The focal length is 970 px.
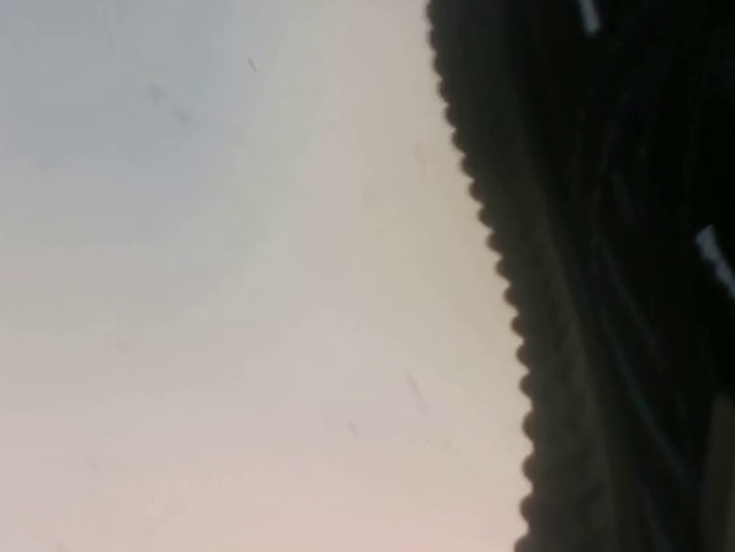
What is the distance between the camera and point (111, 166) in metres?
0.304

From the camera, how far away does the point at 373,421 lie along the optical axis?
0.318 meters

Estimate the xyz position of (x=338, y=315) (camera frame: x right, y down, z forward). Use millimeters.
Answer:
(-9, 13, 317)

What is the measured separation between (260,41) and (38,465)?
0.482 feet

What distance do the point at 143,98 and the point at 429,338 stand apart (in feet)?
0.390

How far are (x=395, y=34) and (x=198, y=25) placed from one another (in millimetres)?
64

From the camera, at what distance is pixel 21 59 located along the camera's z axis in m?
0.301

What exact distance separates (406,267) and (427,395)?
1.70 inches

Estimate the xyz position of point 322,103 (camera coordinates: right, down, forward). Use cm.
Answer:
(-1.5, -5.7, 32.0)

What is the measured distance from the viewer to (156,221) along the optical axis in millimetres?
306

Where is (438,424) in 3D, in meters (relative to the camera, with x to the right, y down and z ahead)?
(0.024, 0.049, 0.323)

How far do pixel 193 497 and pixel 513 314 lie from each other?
11.9cm

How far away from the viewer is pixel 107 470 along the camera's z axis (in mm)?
299

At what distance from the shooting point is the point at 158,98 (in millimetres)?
309

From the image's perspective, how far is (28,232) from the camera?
0.978 feet

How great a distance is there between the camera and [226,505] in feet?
1.005

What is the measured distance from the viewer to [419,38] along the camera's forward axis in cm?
32.8

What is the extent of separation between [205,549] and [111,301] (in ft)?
0.267
